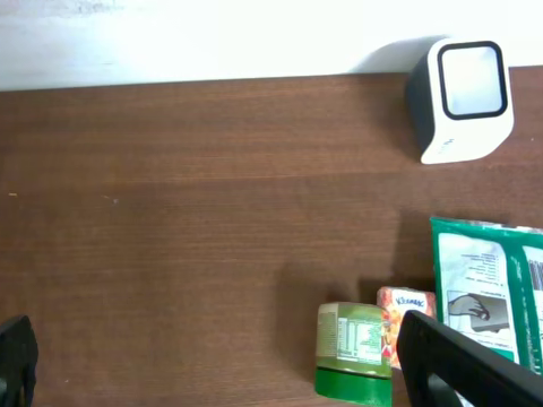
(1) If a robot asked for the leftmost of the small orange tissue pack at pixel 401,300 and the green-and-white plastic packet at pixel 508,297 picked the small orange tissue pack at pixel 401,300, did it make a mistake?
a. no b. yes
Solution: a.
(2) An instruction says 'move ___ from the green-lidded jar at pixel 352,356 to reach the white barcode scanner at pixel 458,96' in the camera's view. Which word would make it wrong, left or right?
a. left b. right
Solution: a.
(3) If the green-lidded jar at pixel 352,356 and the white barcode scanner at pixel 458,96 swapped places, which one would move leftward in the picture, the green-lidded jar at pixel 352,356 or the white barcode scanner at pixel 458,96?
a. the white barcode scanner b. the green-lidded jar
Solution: a.
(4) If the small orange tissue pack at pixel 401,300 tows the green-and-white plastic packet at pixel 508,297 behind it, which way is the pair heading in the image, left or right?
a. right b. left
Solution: b.
